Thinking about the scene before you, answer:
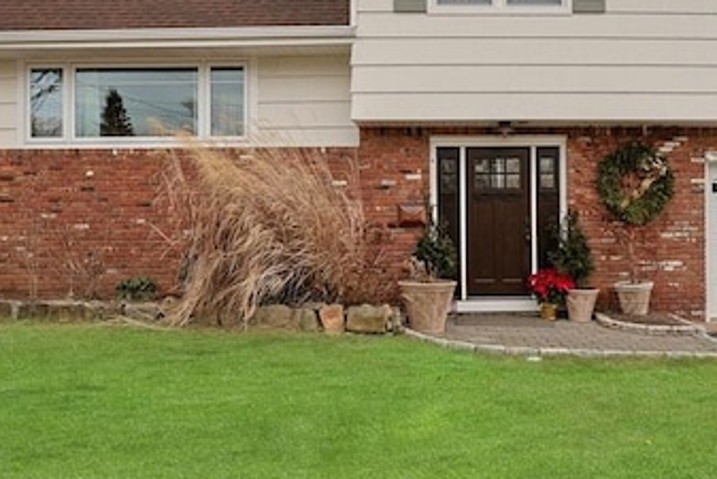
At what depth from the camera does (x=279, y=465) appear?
4996 mm

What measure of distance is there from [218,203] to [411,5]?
11.2ft

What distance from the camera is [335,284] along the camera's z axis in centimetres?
979

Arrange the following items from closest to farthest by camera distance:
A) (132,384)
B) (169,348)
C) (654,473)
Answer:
(654,473) < (132,384) < (169,348)

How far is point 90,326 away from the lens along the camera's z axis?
9.90 m

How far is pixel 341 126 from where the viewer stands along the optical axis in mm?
11487

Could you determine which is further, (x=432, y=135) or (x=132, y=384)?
(x=432, y=135)

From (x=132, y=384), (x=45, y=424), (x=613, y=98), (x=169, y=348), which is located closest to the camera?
(x=45, y=424)

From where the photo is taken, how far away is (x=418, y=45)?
415 inches

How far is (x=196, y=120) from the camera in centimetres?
1178

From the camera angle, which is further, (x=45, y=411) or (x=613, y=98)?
(x=613, y=98)

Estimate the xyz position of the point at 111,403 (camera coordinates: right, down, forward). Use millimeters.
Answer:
(-1759, 1173, 6524)

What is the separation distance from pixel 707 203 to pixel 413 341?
4.73 m

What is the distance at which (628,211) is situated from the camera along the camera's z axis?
1082 cm

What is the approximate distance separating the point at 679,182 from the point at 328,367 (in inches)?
228

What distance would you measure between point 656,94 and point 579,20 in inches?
52.4

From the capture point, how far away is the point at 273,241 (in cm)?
969

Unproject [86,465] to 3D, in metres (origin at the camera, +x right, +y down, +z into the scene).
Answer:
(-1.51, 1.26, 5.11)

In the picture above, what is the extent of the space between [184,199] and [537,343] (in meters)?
4.66

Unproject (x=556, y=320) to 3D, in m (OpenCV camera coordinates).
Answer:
(2.44, 0.99, 10.51)

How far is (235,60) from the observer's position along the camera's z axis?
1159 centimetres

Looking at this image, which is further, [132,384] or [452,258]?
[452,258]

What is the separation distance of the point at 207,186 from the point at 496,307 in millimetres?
4023
